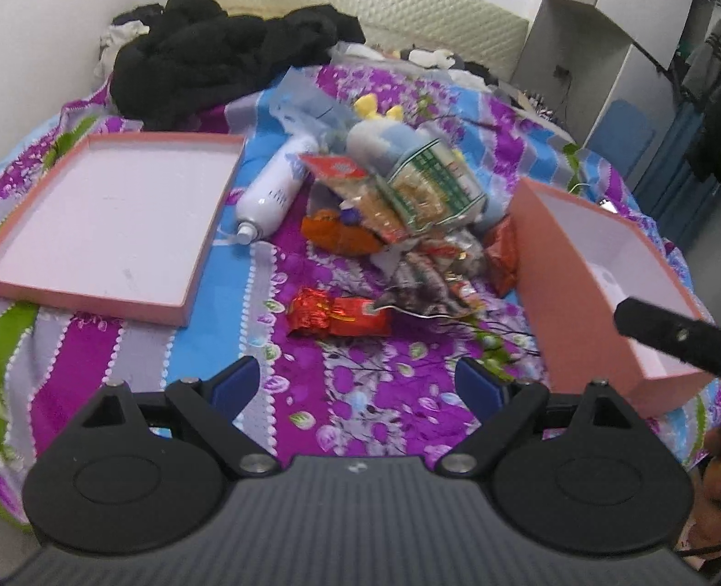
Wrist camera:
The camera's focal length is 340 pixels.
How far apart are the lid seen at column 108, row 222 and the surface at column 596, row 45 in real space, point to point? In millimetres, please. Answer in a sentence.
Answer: The lid seen at column 108, row 222 and the surface at column 596, row 45 sit about 2507 mm from each other.
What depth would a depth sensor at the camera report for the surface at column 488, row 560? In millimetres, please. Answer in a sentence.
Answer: The estimated depth of the surface at column 488, row 560 from the camera is 36 mm.
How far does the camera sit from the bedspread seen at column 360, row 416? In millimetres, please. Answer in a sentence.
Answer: The picture puts the bedspread seen at column 360, row 416 at a depth of 280 mm.
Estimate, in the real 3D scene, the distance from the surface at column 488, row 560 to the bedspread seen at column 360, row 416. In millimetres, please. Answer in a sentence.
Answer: The distance from the surface at column 488, row 560 to the bedspread seen at column 360, row 416 is 254 mm.
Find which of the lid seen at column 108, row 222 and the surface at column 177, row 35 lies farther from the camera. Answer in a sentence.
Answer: Depth comparison of the lid seen at column 108, row 222 and the surface at column 177, row 35: the farther is the surface at column 177, row 35.
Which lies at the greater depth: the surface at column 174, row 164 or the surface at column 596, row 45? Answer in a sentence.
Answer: As for the surface at column 174, row 164 and the surface at column 596, row 45, the farther away is the surface at column 596, row 45.
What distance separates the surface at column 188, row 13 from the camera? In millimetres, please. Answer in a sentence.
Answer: The picture puts the surface at column 188, row 13 at a depth of 617 mm.
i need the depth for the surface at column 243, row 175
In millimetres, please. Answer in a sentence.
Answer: The distance from the camera to the surface at column 243, row 175 is 476 mm.
